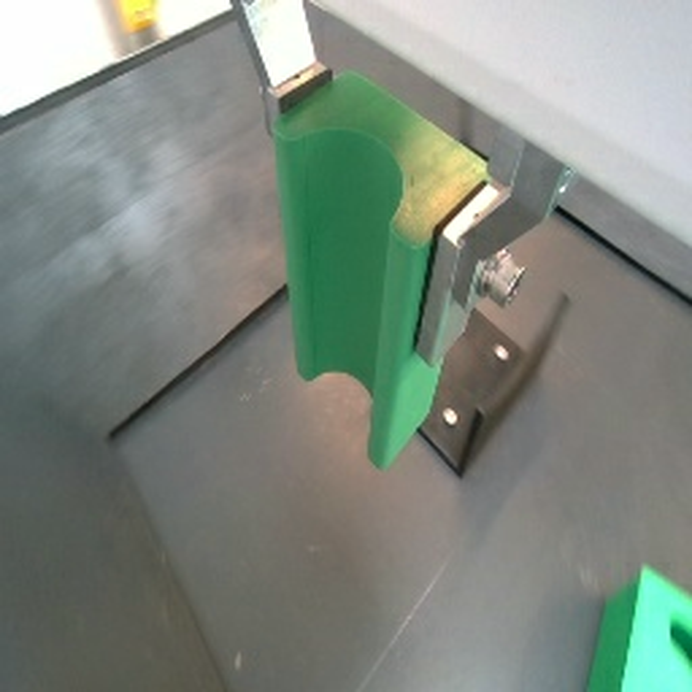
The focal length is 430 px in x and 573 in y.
How much distance lies between point (439, 117) and point (131, 596), point to point? (Unit: inches)
Straight line: 20.3 inches.
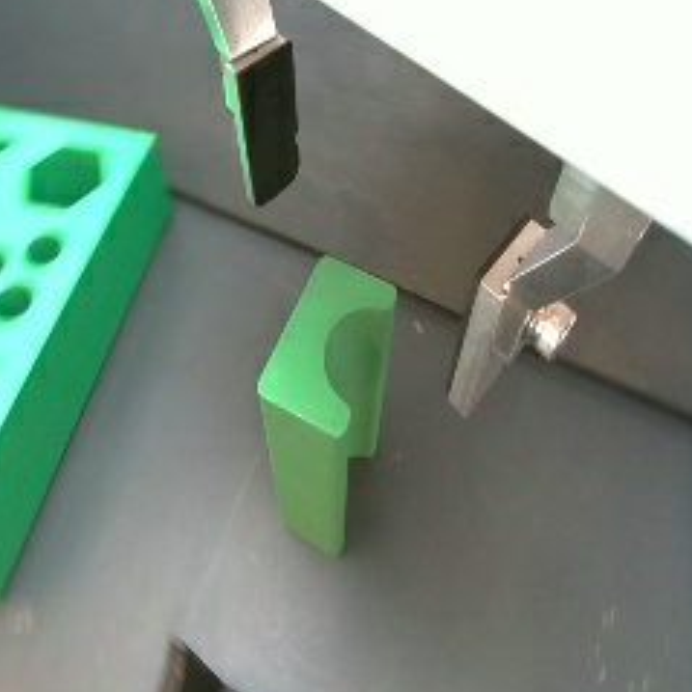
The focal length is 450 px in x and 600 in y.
How much distance lies between point (233, 366) and point (186, 603), point to point? (Unit: inches)
Straight line: 4.3 inches.
